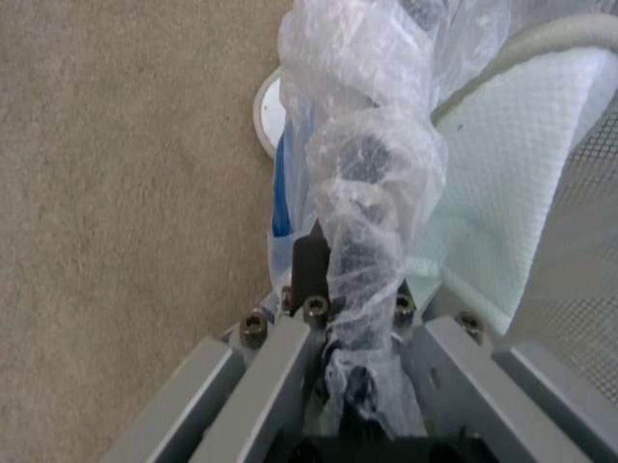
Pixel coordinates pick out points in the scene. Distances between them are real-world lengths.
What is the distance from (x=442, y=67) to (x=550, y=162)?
67 mm

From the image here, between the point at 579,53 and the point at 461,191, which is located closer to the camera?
the point at 579,53

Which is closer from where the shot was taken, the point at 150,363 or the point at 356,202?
the point at 356,202

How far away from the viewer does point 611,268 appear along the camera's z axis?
190mm

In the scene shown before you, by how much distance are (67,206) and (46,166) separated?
0.035m

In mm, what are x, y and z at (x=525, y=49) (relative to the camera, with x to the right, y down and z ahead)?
(91, -58, 130)

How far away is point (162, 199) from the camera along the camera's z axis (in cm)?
34.8

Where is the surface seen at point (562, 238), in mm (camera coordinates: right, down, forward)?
(169, 2, 206)

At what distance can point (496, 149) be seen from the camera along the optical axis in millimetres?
153

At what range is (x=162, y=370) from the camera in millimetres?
337

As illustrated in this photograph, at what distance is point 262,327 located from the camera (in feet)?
0.322

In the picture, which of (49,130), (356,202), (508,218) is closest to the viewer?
(356,202)

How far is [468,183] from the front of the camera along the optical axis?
6.56 inches

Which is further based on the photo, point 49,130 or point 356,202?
point 49,130

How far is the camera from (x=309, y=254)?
4.60 inches

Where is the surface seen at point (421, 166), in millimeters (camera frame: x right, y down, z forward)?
(37, -17, 103)

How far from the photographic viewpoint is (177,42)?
367 millimetres

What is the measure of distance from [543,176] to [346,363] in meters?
0.123

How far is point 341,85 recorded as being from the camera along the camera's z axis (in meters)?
0.111

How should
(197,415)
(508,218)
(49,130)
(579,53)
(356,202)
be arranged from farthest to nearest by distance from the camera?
(49,130) > (508,218) > (579,53) > (356,202) > (197,415)

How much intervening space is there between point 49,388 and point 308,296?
0.327 m

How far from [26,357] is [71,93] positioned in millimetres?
200

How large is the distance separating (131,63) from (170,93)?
46 millimetres
